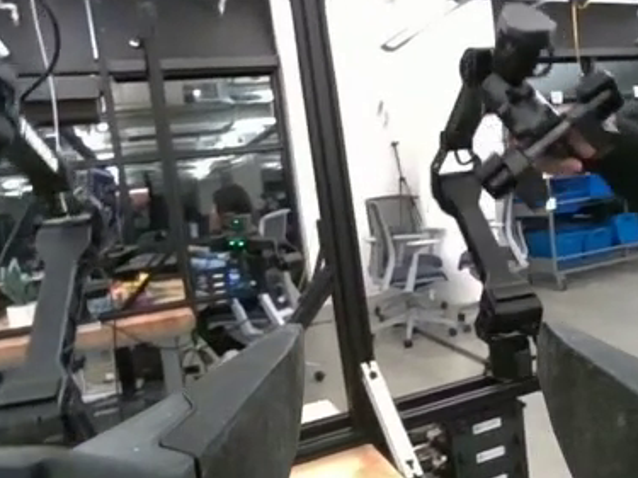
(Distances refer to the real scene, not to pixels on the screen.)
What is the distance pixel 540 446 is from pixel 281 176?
3444 millimetres

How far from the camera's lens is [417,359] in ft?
11.834

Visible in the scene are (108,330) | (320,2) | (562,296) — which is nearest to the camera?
(320,2)

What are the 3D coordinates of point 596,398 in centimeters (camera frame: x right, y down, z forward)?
(4.2, 2.4, 7.9)

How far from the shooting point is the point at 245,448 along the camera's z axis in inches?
2.83

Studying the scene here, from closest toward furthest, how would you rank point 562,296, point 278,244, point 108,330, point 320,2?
point 320,2 → point 108,330 → point 278,244 → point 562,296

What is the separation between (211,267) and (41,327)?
158.4 centimetres

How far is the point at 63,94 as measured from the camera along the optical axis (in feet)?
15.287

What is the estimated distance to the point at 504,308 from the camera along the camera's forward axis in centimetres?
75.4

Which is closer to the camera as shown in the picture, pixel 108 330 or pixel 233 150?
pixel 108 330

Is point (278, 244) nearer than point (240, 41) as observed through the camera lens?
Yes

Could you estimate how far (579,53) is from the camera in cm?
538.4

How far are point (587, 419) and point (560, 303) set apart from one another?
4.920 m

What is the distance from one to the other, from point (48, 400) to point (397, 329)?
3.801 m

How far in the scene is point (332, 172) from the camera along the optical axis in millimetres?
693

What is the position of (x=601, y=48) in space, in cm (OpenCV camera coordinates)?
(290.0, -196.3, 539.8)

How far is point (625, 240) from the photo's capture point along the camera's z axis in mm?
5192

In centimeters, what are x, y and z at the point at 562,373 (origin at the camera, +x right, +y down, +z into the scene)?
(4.2, 2.3, 9.0)

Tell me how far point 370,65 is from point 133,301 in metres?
3.876

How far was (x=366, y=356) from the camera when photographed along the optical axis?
0.712 metres

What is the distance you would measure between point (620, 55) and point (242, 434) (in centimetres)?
649.2

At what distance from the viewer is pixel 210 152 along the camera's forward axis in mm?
5004

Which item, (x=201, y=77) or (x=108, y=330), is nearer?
(x=108, y=330)
